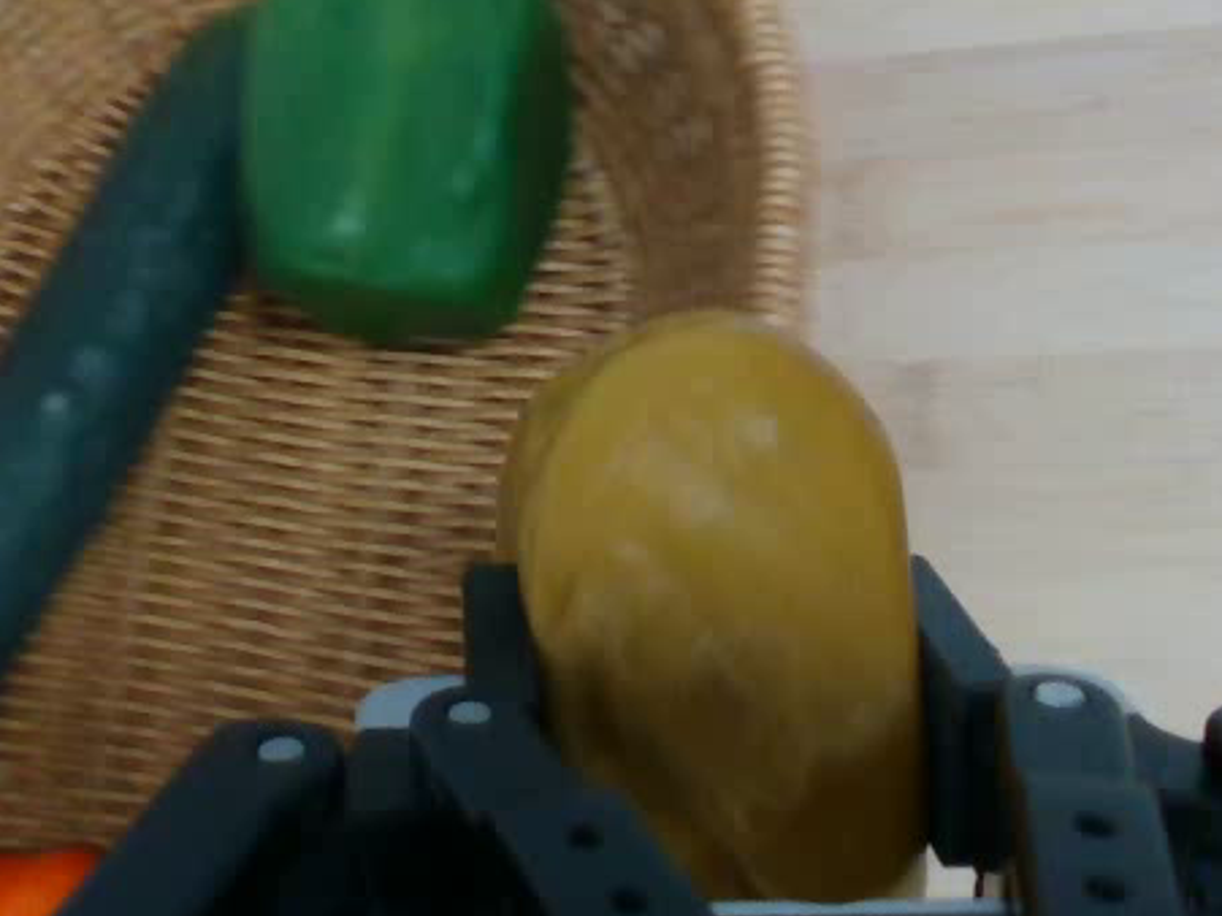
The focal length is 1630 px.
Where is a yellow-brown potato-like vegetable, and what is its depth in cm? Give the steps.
Location: (705, 518)
Edges: (536, 629), (910, 592)
Apparent span = sqrt((910 - 536)**2 + (629 - 592)**2) = 376 px
Actual span ~ 3.8 cm
Distance = focal length * actual span / apparent span = 1630 * 3.8 / 376 = 16.5 cm
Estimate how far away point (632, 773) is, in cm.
16.7
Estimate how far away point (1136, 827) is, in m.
0.12
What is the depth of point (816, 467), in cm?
16.7
